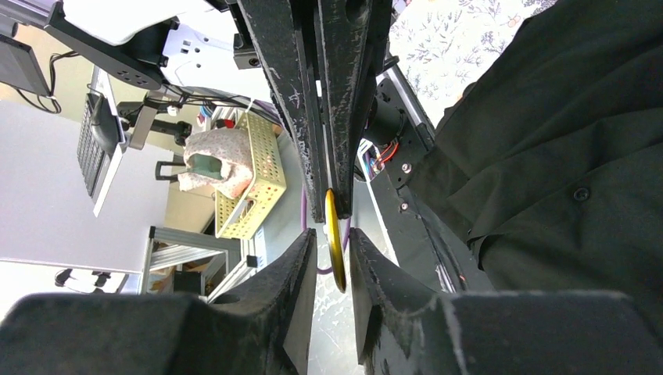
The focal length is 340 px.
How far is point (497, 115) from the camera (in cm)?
35.7
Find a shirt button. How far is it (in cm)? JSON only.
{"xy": [581, 194], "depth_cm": 28.9}
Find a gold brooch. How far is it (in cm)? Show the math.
Position in the image: (336, 249)
Edges: (327, 190), (341, 291)
Span in pixels = √((341 - 327)² + (291 - 190)²) = 102 px
Real span ≈ 4.0 cm
Distance from the camera = focal length · real span / span in pixels = 340 · 4.0 / 102 = 13.3 cm
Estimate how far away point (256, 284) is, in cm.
8.3
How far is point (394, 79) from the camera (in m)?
0.560
